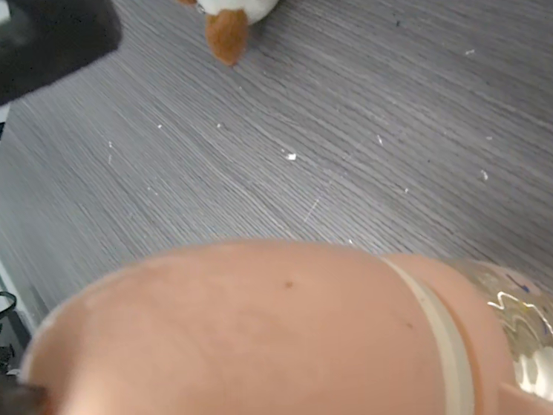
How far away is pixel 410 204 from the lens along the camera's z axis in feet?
0.759

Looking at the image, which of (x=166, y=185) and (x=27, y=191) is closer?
(x=166, y=185)

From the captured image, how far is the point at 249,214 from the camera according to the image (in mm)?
320

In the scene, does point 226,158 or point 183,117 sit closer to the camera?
point 226,158

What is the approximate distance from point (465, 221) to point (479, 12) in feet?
0.288

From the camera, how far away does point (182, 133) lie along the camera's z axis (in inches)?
15.23

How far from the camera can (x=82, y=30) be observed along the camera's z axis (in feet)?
0.398

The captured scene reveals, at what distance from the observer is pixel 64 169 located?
20.48 inches

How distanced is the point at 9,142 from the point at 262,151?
16.12 inches

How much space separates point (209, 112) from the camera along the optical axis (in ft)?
1.201

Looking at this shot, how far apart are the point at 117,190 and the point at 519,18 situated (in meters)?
0.332

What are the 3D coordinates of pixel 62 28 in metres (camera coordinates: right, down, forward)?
(-0.040, -0.032, 0.121)

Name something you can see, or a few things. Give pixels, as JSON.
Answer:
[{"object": "cream collar", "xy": [452, 390]}]

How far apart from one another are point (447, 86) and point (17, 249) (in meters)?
0.484

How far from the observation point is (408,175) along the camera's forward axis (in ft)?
0.771

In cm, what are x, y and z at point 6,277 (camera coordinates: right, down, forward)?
(-25.8, 7.2, 58.7)

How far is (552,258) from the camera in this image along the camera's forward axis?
176mm

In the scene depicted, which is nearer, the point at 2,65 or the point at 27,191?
the point at 2,65
